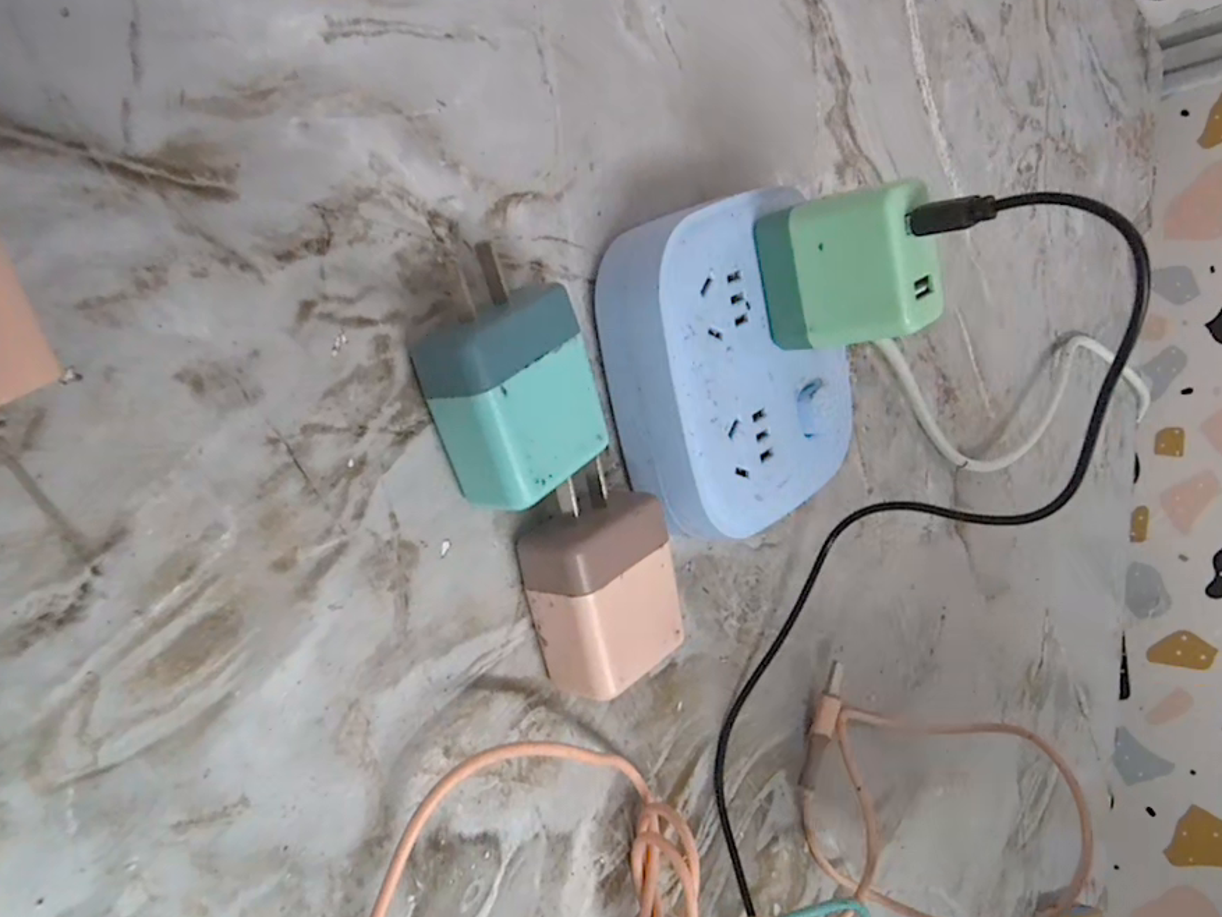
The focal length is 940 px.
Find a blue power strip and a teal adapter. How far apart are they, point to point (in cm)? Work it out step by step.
Blue power strip: at (735, 411), depth ≈ 29.0 cm
Teal adapter: at (502, 371), depth ≈ 23.2 cm
Difference in the image plane ≈ 7.2 cm
Depth difference = 29.0 - 23.2 = 5.8 cm
Total distance = √(difference in the image plane² + depth difference²) = √(7.2² + 5.8²) = 9.2 cm
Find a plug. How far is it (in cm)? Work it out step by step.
Pixel: (594, 563)
Edges: (585, 513), (627, 689)
Size in pixels = √((627 - 585)² + (689 - 513)²) = 181 px
Real size ≈ 4.9 cm
Distance = focal length × real size / size in pixels = 940 × 4.9 / 181 = 25.4 cm
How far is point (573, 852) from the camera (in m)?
0.287
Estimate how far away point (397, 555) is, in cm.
24.3
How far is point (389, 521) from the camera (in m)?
0.241
